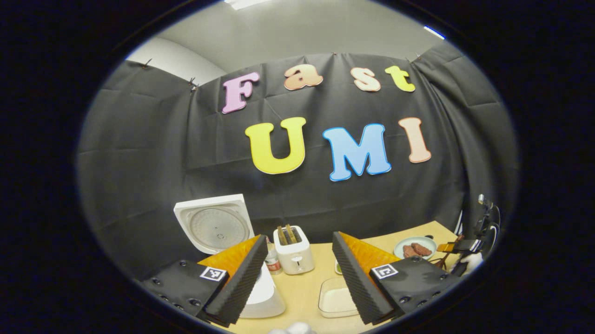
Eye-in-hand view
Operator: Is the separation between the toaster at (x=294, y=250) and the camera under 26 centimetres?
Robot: No.
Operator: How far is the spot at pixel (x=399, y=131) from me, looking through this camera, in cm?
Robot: About 73.9 centimetres from the camera.
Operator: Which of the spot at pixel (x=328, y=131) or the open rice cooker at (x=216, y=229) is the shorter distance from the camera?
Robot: The open rice cooker at (x=216, y=229) is the nearer one.
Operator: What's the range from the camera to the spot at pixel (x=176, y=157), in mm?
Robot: 787 millimetres, roughly.
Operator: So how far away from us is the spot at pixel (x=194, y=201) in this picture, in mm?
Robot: It's roughly 403 millimetres from the lens.
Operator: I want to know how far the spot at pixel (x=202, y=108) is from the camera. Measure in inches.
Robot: Roughly 36.1 inches from the viewpoint.
